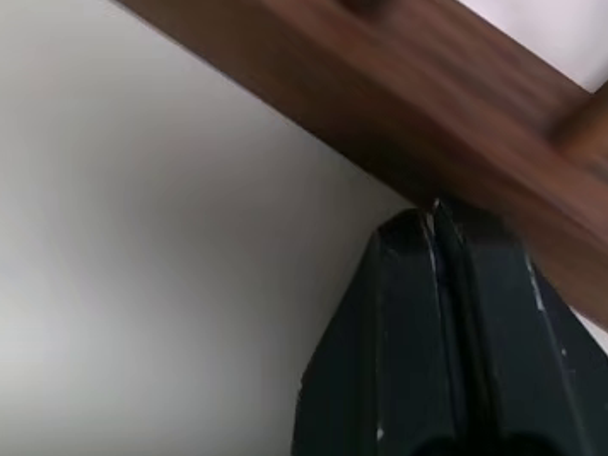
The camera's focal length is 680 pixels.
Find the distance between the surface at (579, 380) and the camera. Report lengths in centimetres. 6.1 centimetres
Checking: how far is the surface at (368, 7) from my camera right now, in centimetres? 8.9 centimetres
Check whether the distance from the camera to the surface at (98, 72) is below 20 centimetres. yes
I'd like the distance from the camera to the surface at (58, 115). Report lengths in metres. 0.098 metres
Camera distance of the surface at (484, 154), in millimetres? 87 millimetres
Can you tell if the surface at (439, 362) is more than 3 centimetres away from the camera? yes
